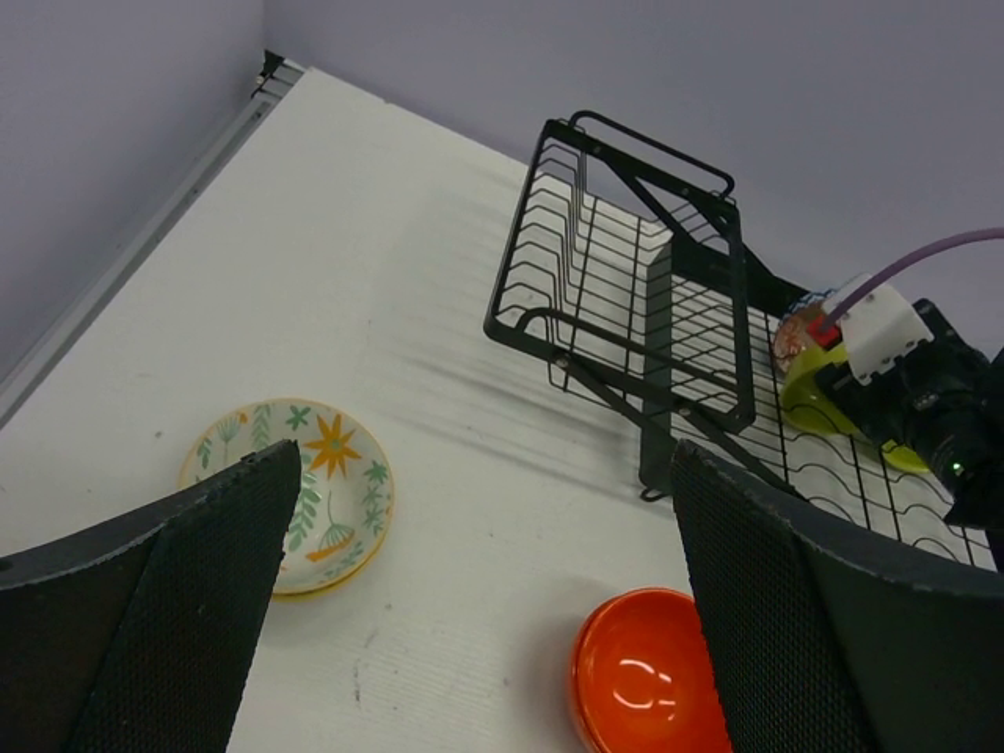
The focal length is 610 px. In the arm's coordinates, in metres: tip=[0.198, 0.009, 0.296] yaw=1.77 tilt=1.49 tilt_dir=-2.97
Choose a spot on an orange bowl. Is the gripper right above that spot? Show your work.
Orange bowl: at (643, 681)
Going straight down, the gripper lands at: (329, 695)
Gap right in the image ≈ 0.197 m
Gap up in the image ≈ 0.013 m
Image right, in the arm's axes = (cos(yaw), sin(yaw)) = (cos(1.77), sin(1.77)) = (-0.198, 0.980)
Image up, in the arm's axes = (-sin(yaw), cos(yaw)) = (-0.980, -0.198)
Move = gap right × image right + gap up × image up = 0.197 × (-0.198, 0.980) + 0.013 × (-0.980, -0.198) = (-0.052, 0.190) m
Goal = tip + move = (0.198, 0.009) + (-0.052, 0.190) = (0.146, 0.199) m
Distance to move = √((-0.052)² + 0.190²) = 0.197 m
Lined up (within 0.02 m)? 0.197 ≥ 0.02, so no
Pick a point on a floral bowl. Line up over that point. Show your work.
Floral bowl: at (339, 524)
Going straight down, the gripper lands at: (329, 695)
Gap right in the image ≈ -0.013 m
Gap up in the image ≈ 0.096 m
Image right, in the arm's axes = (cos(yaw), sin(yaw)) = (cos(1.77), sin(1.77)) = (-0.198, 0.980)
Image up, in the arm's axes = (-sin(yaw), cos(yaw)) = (-0.980, -0.198)
Move = gap right × image right + gap up × image up = -0.013 × (-0.198, 0.980) + 0.096 × (-0.980, -0.198) = (-0.092, -0.032) m
Goal = tip + move = (0.198, 0.009) + (-0.092, -0.032) = (0.106, -0.023) m
Distance to move = √((-0.092)² + (-0.032)²) = 0.097 m
Lined up before the move (within 0.02 m)? 0.097 ≥ 0.02, so no
